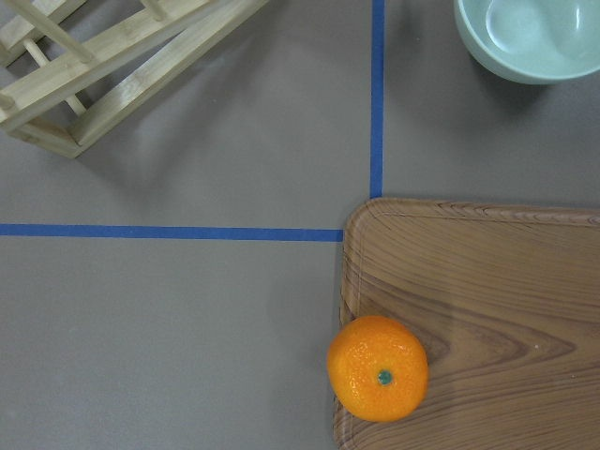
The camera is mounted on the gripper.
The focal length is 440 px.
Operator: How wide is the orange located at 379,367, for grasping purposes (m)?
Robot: Roughly 0.066 m.
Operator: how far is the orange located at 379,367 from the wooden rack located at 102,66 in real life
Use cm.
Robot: Roughly 27.1 cm.
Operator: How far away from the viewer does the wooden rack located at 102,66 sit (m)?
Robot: Roughly 0.289 m.
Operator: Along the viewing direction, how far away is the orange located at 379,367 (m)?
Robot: Roughly 0.288 m.
